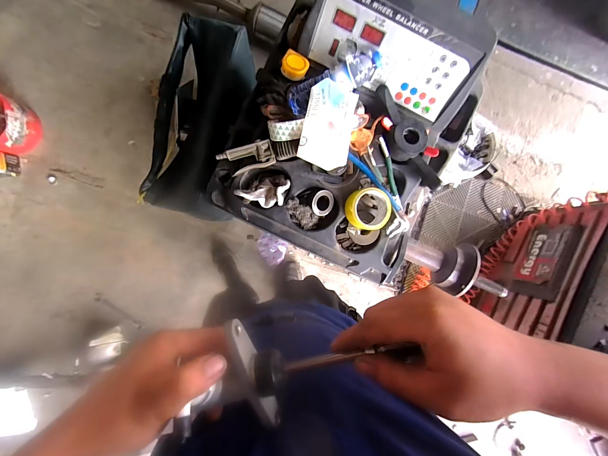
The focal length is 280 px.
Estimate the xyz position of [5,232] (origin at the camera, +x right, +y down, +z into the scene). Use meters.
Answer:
(-1.302, 0.020, 1.218)

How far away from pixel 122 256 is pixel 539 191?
2137mm

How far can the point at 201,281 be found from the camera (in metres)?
1.331

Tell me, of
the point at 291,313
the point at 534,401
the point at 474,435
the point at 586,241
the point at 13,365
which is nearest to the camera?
the point at 534,401

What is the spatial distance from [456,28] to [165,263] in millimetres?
1351

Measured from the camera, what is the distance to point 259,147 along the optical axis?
603mm

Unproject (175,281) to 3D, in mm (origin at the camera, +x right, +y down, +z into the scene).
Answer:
(-607, 252, 1315)

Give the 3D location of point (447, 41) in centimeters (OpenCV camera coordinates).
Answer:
(29.0, -37.6, 56.1)

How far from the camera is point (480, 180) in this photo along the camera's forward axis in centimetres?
144.5

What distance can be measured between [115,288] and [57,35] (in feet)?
4.198

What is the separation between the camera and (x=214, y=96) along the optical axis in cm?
92.2

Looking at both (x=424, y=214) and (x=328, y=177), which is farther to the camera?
(x=424, y=214)

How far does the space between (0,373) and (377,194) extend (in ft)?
5.819

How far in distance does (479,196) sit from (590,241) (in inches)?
18.57

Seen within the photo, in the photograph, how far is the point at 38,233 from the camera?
4.126 feet

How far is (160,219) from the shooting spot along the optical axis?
4.376 feet

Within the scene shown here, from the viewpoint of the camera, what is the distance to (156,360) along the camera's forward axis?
23.1 cm

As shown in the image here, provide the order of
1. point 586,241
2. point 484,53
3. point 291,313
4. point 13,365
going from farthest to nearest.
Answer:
point 13,365, point 586,241, point 484,53, point 291,313

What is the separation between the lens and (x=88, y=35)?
1.397 meters

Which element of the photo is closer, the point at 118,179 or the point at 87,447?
the point at 87,447

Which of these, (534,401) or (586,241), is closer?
(534,401)

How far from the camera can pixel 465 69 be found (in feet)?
1.897

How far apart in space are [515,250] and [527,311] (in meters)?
0.302
